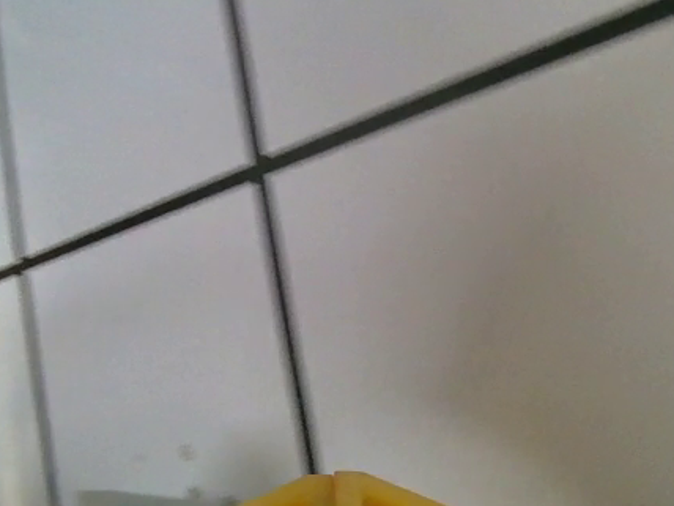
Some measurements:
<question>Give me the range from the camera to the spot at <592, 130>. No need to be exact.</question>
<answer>Approx. 10 centimetres</answer>
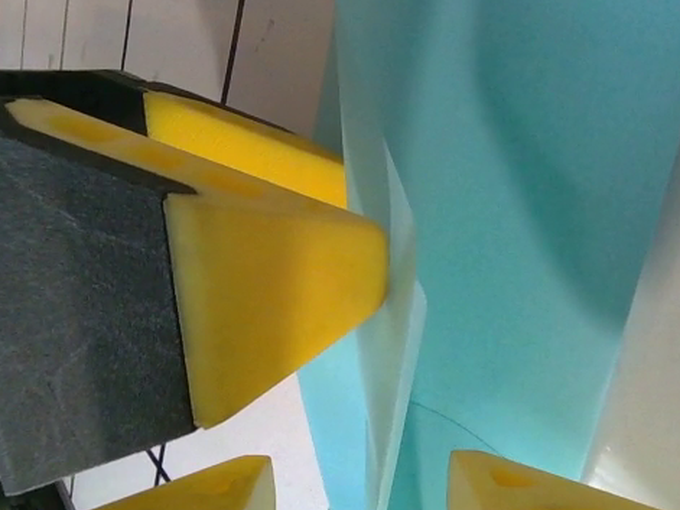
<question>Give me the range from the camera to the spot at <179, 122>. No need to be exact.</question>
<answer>Approx. 13 centimetres</answer>
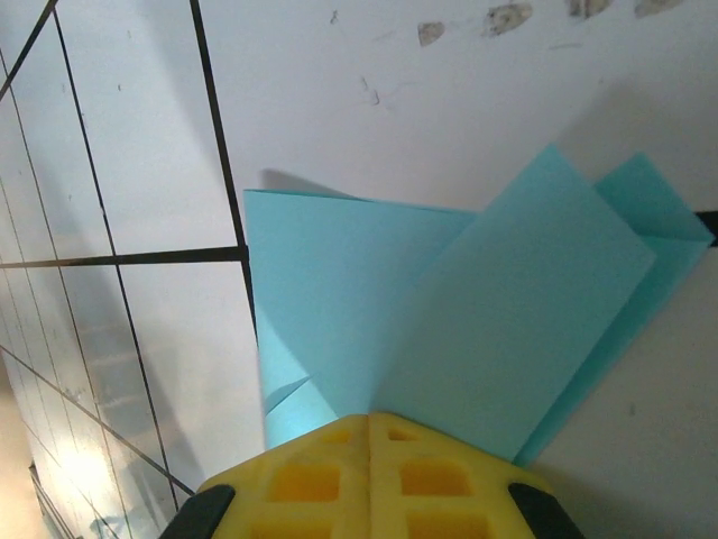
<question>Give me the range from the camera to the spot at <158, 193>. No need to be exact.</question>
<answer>Approx. 14 centimetres</answer>
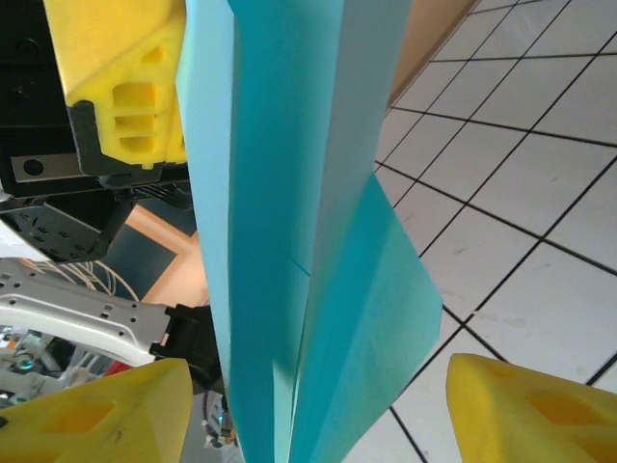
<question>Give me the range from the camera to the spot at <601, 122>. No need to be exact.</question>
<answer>Approx. 35 centimetres</answer>
